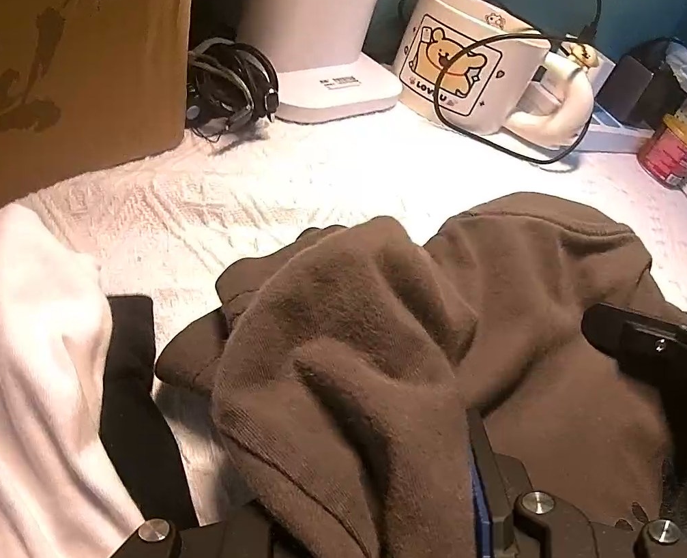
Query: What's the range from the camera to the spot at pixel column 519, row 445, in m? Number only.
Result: 0.110
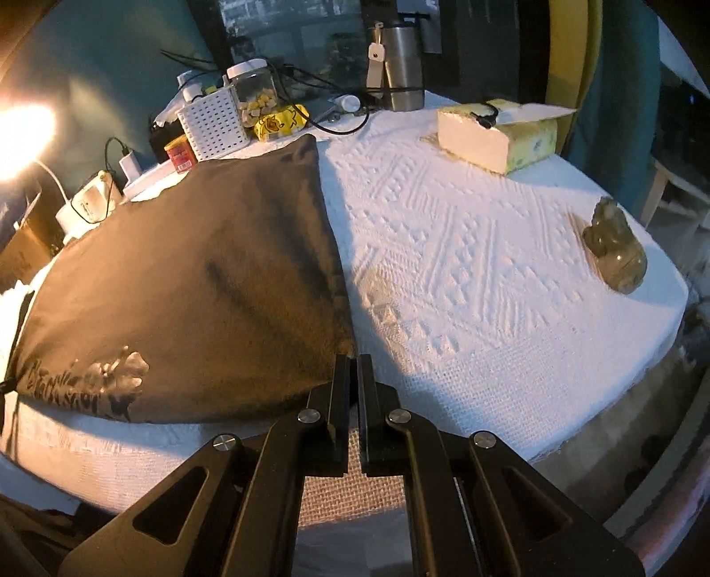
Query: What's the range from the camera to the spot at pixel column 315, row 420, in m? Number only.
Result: 0.075
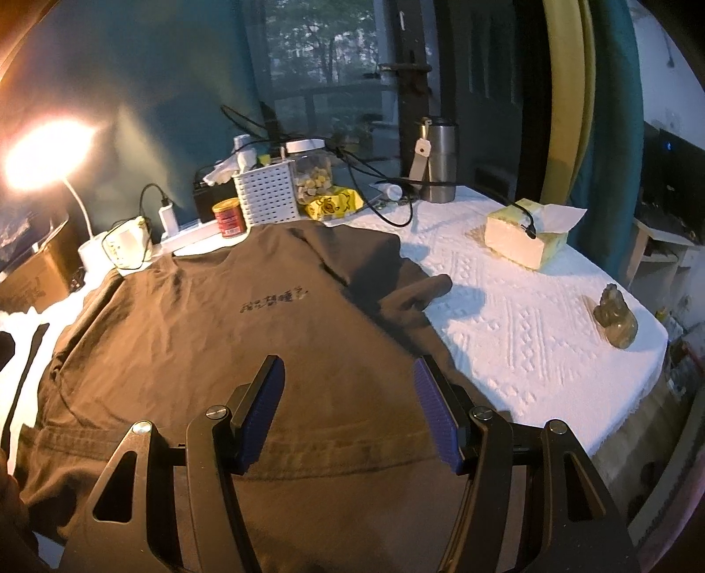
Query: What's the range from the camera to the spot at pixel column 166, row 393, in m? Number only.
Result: 0.195
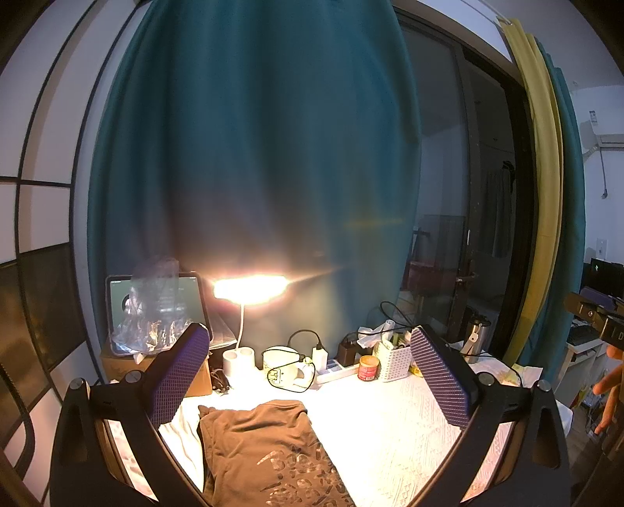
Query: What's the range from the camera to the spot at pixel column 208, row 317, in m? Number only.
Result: 0.506
